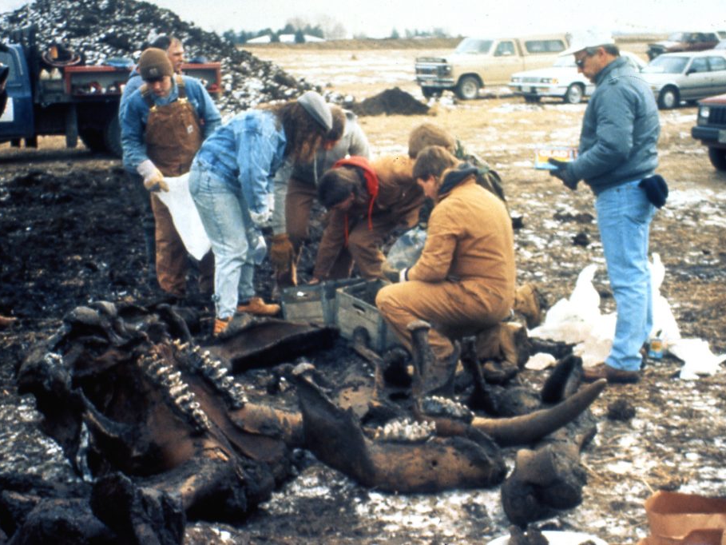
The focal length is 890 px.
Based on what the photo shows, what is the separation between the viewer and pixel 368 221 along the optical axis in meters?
6.31

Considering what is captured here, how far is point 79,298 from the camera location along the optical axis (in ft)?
22.4

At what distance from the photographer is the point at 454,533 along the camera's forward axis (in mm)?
3553

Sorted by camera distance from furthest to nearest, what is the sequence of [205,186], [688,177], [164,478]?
[688,177] > [205,186] > [164,478]

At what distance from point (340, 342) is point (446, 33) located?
5513 cm

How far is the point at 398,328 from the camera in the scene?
5172mm

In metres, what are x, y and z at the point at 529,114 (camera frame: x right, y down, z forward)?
(3.62, -3.42, 19.44)

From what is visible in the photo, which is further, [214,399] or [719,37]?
[719,37]

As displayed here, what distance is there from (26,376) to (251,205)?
7.41 feet

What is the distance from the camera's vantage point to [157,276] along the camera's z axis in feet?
21.9

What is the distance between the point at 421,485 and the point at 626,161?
2.27 metres

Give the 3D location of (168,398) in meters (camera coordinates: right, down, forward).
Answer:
(-0.81, 0.52, 3.69)

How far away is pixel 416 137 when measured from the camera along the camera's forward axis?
5.97m

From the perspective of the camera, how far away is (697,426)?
4.56 metres

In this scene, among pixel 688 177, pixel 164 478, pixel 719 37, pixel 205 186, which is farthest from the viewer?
pixel 719 37

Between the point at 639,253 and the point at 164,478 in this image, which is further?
the point at 639,253

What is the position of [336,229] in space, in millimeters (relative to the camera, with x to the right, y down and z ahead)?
(-193, -312, 6521)

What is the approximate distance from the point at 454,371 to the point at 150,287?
3262 millimetres

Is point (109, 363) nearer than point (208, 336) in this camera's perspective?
Yes

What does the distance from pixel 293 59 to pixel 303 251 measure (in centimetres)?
3218

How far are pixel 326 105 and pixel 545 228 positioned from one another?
162 inches

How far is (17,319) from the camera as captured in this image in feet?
20.5

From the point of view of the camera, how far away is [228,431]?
155 inches
